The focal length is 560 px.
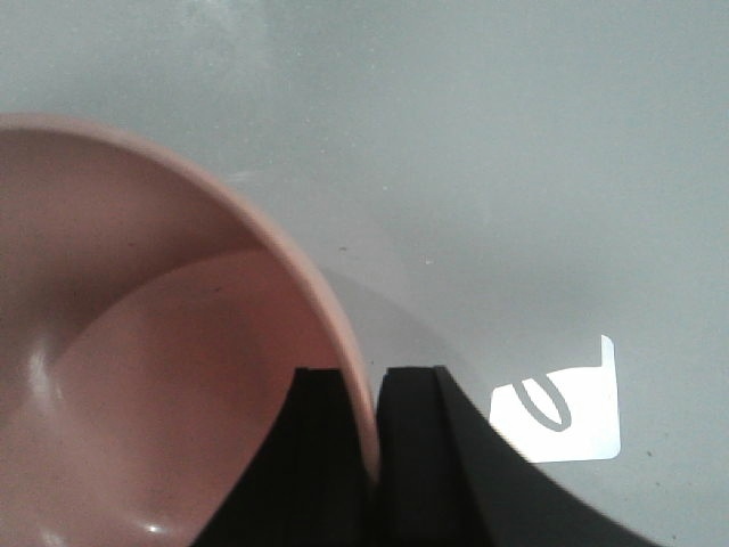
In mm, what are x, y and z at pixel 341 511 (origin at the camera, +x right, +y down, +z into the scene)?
(-3, 32, 72)

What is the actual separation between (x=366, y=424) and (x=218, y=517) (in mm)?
29

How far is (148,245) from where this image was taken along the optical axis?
0.494 ft

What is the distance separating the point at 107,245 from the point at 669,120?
0.521 ft

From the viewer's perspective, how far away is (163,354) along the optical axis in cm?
16.5

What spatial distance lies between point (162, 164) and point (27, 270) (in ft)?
0.164

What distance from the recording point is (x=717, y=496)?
0.166 m

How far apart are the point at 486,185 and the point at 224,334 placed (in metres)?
0.089

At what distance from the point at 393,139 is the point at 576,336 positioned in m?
0.081

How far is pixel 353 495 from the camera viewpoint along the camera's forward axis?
2.96 inches

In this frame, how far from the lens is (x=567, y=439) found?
0.170 meters

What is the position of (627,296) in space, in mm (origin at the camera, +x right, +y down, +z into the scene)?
(78, 11, 166)

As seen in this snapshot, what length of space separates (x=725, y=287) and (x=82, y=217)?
0.573 ft

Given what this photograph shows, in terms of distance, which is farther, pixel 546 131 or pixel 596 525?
pixel 546 131

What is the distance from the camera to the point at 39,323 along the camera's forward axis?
15.8cm

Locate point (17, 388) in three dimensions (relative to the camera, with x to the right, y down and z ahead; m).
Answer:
(-0.097, 0.036, 0.160)

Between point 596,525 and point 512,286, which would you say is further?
point 512,286

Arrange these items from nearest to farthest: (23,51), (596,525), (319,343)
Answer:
1. (596,525)
2. (319,343)
3. (23,51)

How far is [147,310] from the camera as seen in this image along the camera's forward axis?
165 mm

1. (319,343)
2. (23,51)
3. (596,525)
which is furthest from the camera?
(23,51)

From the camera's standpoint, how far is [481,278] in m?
0.171

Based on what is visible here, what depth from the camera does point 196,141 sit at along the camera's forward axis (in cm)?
17.2
